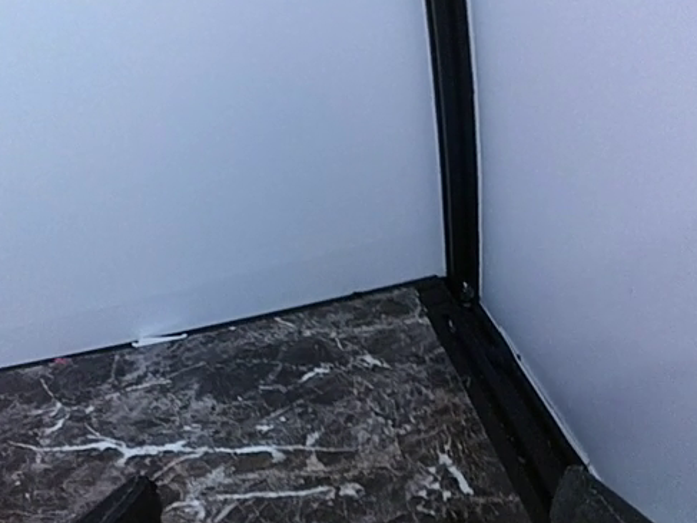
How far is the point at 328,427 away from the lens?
0.360 metres

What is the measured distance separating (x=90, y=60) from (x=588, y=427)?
509 mm

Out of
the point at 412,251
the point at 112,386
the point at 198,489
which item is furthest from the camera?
the point at 412,251

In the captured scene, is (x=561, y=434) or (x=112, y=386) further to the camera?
(x=112, y=386)

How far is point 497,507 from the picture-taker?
10.89 inches

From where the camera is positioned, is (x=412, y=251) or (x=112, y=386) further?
(x=412, y=251)

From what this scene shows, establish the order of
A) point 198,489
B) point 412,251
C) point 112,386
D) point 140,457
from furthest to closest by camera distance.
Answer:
point 412,251
point 112,386
point 140,457
point 198,489

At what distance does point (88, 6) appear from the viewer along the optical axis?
34.7cm

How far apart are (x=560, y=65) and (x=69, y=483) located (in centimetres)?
47.5

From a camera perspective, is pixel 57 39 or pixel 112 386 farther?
pixel 112 386

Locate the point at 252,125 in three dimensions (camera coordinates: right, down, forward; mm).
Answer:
(-87, -123, 430)

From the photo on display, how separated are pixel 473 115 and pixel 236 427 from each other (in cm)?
34.3

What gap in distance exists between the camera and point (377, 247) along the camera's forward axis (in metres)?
0.513

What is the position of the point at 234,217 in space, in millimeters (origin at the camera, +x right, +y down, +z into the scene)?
(-112, -43, 469)

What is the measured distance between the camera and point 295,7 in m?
0.385

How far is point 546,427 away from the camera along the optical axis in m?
0.348

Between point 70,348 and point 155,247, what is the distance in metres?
0.177

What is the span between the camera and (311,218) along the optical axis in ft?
1.590

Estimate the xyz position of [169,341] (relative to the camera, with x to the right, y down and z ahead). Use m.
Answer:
(-0.184, 0.082, 0.477)

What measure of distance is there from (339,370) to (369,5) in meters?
0.321

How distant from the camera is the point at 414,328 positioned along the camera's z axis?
0.445 m

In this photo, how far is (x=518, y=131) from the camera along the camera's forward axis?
0.354m

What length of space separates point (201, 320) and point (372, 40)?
1.095ft
